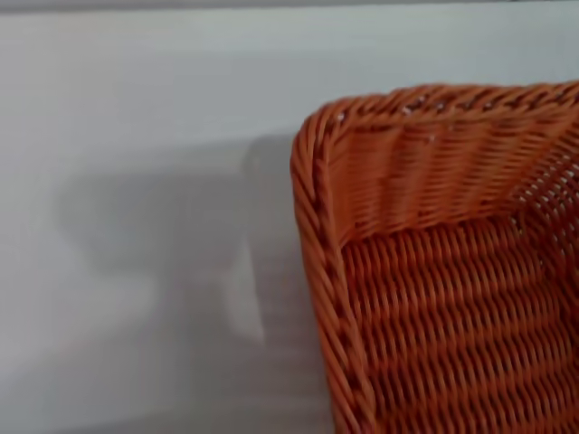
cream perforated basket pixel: Cream perforated basket not visible
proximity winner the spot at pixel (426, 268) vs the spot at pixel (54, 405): The spot at pixel (54, 405)
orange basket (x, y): (434, 272)
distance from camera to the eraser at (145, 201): No eraser in view
